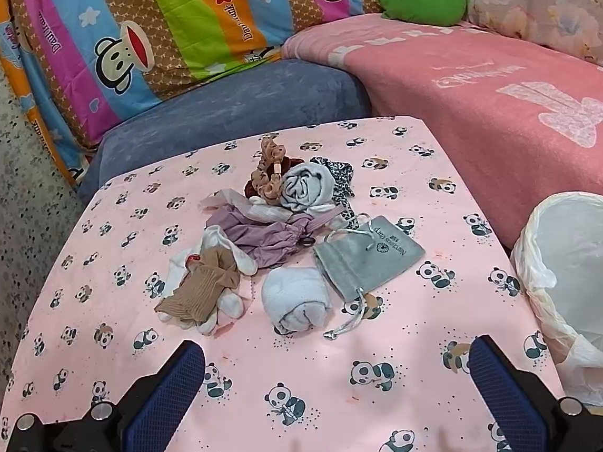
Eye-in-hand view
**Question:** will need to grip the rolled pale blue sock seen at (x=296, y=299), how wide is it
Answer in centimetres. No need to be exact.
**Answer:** 6 cm

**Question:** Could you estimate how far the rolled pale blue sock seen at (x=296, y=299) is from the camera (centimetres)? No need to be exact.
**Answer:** 25 cm

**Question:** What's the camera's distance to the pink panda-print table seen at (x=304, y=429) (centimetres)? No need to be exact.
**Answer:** 22 cm

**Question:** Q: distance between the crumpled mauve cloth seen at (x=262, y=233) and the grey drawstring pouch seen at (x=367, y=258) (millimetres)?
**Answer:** 107 mm

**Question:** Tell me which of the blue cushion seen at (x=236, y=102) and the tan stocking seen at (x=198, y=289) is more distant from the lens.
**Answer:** the blue cushion

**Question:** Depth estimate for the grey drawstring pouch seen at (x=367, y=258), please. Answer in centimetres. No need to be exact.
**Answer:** 31 cm

